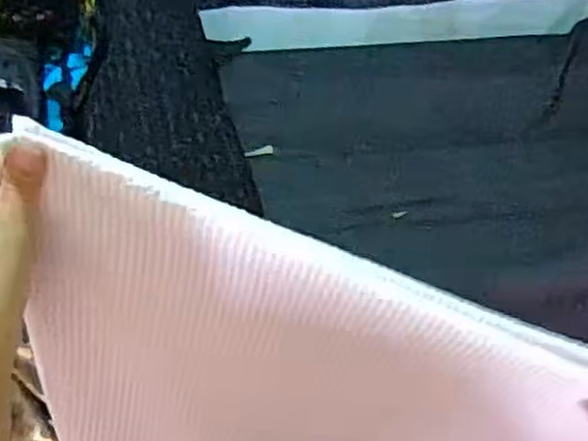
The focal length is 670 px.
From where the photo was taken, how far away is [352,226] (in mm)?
761

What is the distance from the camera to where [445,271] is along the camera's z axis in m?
0.726

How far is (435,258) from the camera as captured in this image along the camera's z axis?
73.1 cm

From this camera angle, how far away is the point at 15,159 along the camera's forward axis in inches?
14.15

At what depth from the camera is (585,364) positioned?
368 millimetres

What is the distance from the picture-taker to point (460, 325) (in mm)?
359

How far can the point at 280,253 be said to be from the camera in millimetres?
359
